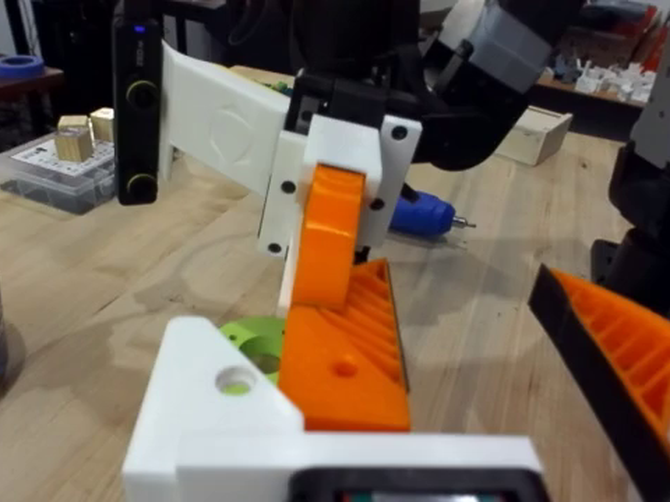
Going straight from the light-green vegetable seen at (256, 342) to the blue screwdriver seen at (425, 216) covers 25 cm.
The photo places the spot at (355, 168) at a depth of 15 cm.
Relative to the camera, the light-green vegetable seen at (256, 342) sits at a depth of 36 cm.
